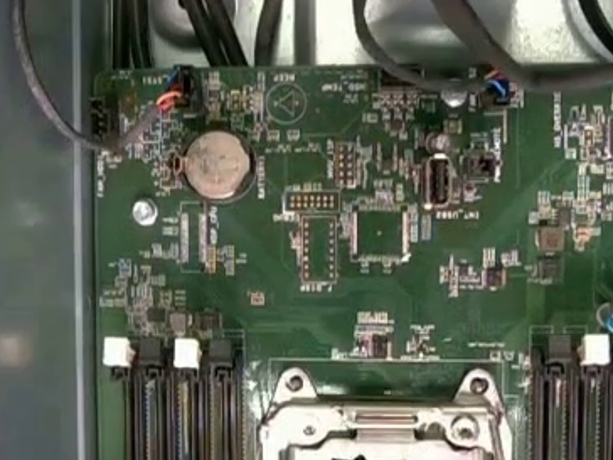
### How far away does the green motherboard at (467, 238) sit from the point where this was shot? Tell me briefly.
Roughly 19.9 centimetres.

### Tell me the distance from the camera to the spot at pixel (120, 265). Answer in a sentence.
I'd say 20.9 centimetres.

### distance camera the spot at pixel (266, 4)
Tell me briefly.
21.4 centimetres or so.

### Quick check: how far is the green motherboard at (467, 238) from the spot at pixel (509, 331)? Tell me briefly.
About 3.1 centimetres.

